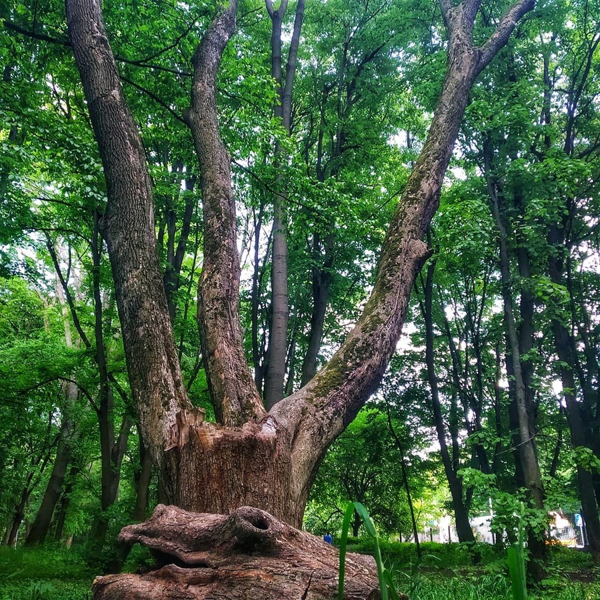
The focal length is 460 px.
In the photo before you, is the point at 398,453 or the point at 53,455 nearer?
the point at 398,453

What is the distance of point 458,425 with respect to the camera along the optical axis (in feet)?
42.1

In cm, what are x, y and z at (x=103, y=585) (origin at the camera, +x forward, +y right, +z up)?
(211, -91, -131)

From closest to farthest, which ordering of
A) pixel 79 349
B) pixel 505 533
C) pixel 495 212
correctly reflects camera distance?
pixel 505 533
pixel 495 212
pixel 79 349

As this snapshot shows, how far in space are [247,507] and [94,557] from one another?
18.1 feet

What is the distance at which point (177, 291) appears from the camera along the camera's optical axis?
884 cm

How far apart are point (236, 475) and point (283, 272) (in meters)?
4.87

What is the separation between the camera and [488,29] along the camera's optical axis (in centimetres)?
830

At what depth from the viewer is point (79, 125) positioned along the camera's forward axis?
21.0 feet

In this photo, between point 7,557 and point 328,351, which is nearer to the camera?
point 7,557

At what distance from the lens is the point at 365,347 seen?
3387mm

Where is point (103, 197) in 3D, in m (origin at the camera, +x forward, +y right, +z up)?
(5.73, -2.46, 1.29)

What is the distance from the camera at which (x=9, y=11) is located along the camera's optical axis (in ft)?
17.1

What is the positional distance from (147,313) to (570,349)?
389 inches

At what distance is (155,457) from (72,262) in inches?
463

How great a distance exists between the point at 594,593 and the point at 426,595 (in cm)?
271

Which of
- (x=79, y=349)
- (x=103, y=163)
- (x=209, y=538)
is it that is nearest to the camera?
(x=209, y=538)

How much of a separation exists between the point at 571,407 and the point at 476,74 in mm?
7673

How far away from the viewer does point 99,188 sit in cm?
615

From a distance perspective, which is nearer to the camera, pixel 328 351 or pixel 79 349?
pixel 79 349

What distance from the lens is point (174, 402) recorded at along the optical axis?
9.64 ft

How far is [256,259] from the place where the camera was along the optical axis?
33.6 ft

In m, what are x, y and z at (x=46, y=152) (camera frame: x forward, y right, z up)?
(5.92, -3.28, 1.91)
